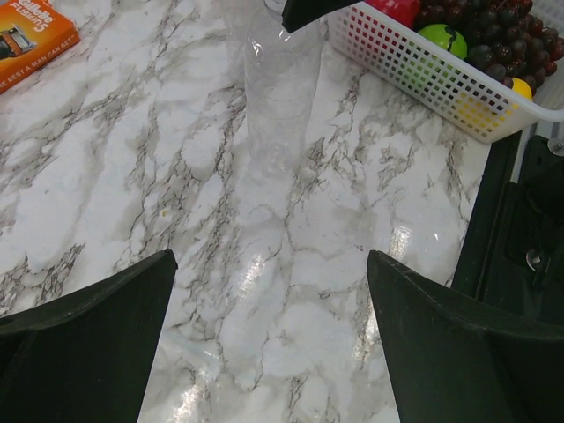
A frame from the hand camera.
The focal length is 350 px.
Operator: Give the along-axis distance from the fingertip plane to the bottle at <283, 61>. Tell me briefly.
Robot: Measured along the approach axis, the fingertips are short of the bottle at <283, 61> by 17.6cm.
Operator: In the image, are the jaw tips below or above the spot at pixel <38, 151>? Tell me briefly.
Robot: In the image, the jaw tips are below the spot at pixel <38, 151>.
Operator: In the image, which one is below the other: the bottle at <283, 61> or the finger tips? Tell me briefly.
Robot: In the image, the finger tips are below the bottle at <283, 61>.
